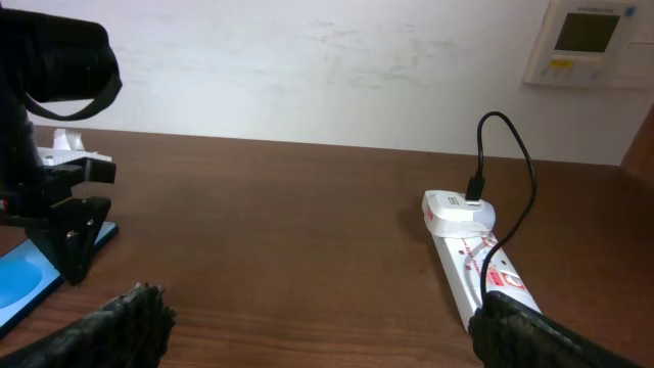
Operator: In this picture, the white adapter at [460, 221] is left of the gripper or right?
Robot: right
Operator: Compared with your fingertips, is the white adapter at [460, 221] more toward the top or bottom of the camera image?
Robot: top
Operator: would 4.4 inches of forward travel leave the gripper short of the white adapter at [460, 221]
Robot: yes
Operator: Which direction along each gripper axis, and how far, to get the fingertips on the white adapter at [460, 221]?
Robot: right 5.6 inches, then down 4.3 inches, then forward 9.0 inches
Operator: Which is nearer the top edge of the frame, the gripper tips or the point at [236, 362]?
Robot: the gripper tips
